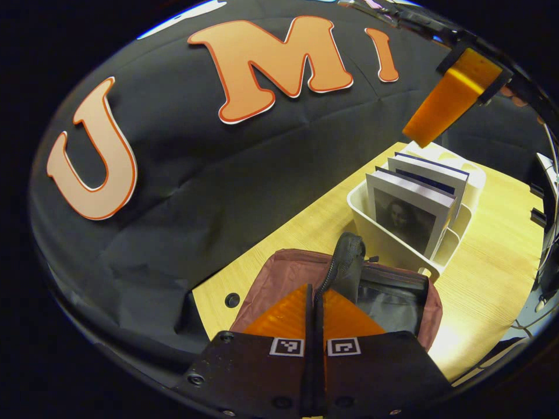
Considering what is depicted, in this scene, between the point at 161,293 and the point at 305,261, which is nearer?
the point at 305,261

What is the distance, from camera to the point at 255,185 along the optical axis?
1.486ft

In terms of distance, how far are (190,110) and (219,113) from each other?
57 millimetres

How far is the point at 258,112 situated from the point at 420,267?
45.4 cm

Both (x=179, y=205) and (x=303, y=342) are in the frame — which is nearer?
(x=303, y=342)

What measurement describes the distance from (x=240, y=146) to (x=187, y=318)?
61.6cm

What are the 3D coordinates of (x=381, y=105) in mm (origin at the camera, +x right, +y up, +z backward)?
(328, 409, -468)

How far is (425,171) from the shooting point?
0.787ft

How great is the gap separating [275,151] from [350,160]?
306mm

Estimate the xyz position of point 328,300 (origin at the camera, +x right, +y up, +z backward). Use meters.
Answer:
(0.031, -0.070, -0.108)

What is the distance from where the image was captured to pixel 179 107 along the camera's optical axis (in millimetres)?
244

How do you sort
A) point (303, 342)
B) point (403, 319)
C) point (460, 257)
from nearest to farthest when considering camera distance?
point (303, 342), point (403, 319), point (460, 257)

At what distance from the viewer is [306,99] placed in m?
0.352

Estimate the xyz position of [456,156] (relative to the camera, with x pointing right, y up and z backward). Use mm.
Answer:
(485, 176, -320)

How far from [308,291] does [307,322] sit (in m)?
0.041

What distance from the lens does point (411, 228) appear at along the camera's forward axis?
259 millimetres

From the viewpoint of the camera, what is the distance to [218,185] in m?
0.398

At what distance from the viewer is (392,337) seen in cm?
5.3

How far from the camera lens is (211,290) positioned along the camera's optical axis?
1.725 ft

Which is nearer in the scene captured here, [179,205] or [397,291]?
[397,291]

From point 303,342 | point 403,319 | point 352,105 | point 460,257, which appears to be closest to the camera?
point 303,342

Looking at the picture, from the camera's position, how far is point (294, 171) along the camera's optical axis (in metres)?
0.492

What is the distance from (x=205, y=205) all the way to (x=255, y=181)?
137 millimetres
